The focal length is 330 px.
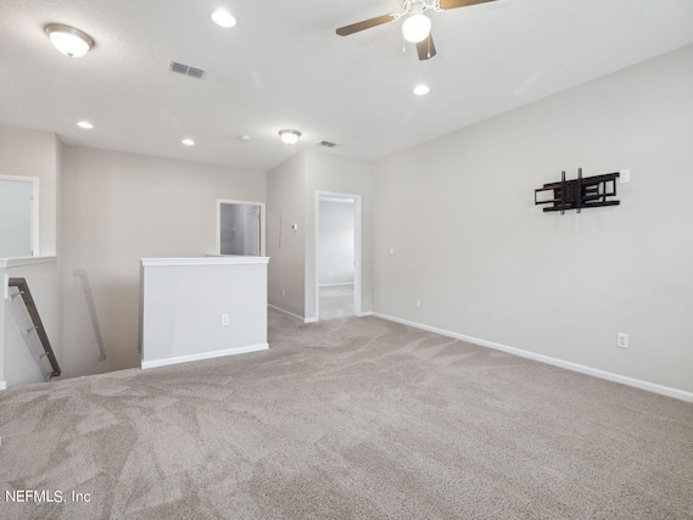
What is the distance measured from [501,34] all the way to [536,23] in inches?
9.0

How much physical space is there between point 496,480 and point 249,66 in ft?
11.5

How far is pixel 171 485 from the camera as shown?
5.26 ft

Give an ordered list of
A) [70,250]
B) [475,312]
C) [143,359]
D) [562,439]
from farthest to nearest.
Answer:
[70,250] > [475,312] > [143,359] > [562,439]

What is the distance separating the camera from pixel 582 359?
3165 mm

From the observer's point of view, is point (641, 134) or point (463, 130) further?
point (463, 130)

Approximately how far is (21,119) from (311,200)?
3784 millimetres

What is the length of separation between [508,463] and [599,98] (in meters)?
3.26

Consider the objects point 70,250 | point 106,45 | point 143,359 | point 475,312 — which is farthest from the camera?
point 70,250

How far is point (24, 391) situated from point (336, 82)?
12.3 feet

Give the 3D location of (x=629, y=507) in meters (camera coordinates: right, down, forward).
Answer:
(1.30, 1.14, 1.51)

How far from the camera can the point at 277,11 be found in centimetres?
223

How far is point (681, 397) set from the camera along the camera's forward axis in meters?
2.60

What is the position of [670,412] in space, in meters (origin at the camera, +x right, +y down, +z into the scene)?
(2.38, 1.12, 2.40)

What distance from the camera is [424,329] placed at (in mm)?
4779

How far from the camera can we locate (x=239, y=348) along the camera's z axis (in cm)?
367

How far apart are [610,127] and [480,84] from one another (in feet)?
4.03

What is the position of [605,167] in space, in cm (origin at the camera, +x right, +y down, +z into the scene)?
(239, -85, 301)

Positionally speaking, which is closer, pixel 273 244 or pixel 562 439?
pixel 562 439

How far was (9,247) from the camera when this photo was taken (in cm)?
503

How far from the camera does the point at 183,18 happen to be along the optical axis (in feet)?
7.52

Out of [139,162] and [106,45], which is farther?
[139,162]

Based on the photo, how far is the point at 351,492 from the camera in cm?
157
